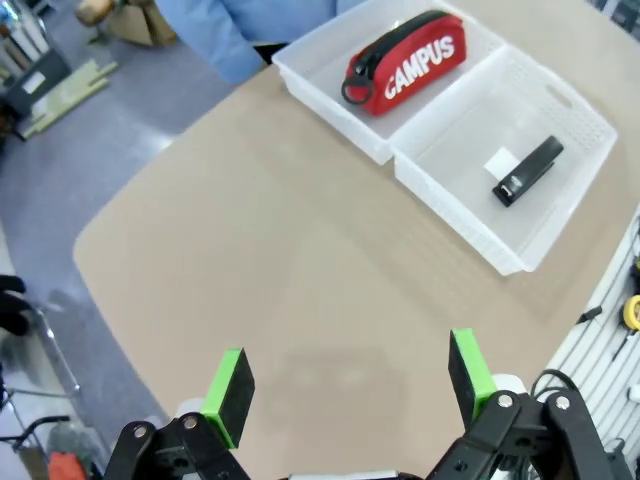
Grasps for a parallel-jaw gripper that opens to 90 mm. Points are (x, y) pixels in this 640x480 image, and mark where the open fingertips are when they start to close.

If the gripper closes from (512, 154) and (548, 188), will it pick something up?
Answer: Yes

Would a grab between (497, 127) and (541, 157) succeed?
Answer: No

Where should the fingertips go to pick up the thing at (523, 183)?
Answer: [[513, 161], [539, 189]]

